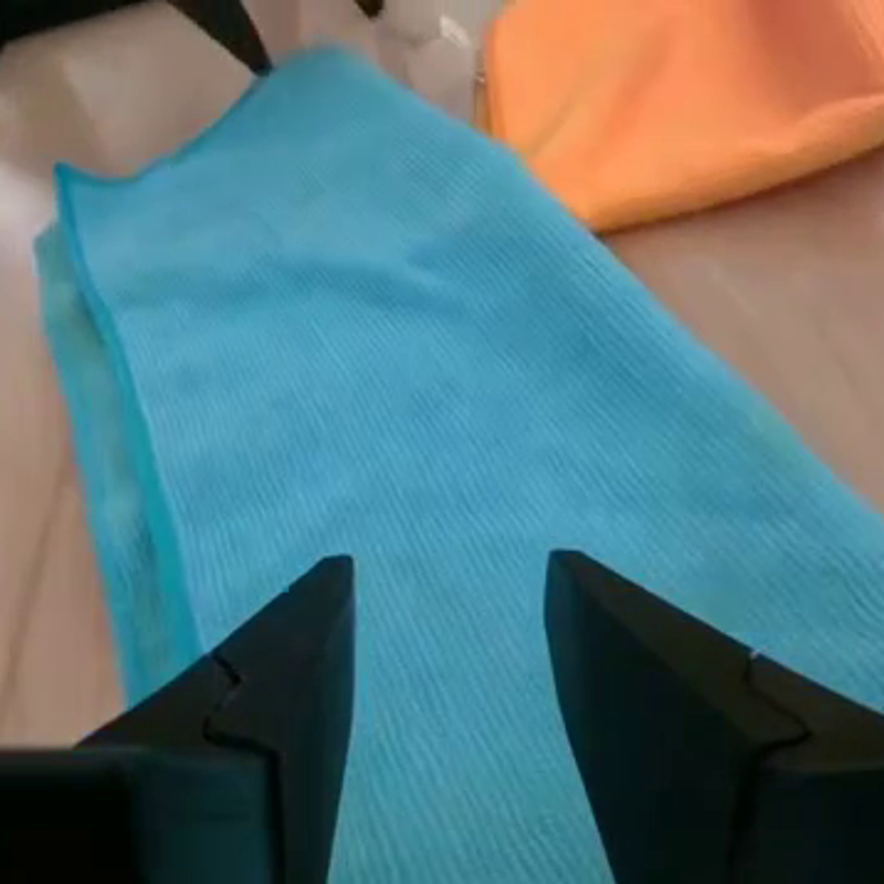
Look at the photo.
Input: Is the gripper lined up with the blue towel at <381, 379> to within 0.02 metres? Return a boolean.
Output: true
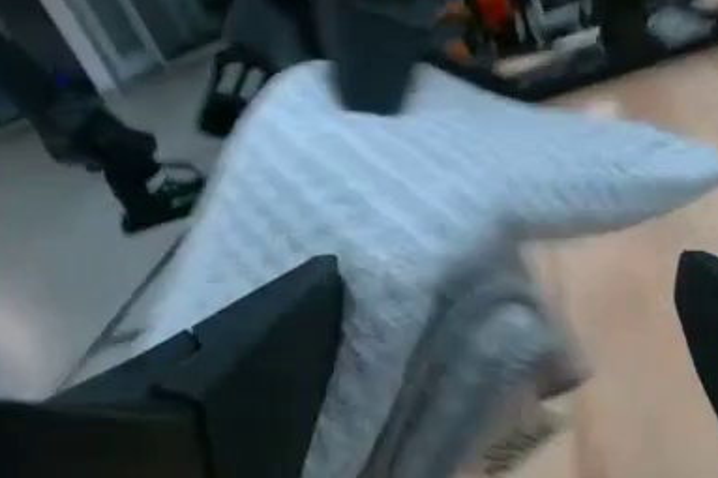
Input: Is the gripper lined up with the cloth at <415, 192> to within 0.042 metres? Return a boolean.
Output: true
